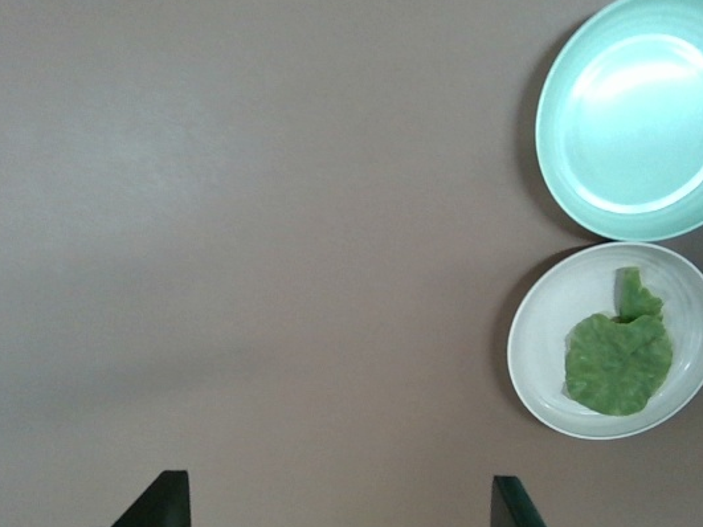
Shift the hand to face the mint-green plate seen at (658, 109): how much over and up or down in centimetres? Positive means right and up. 25.3, 20.6
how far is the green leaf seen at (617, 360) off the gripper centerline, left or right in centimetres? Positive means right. 24.6
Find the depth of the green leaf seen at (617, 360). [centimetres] 49.4
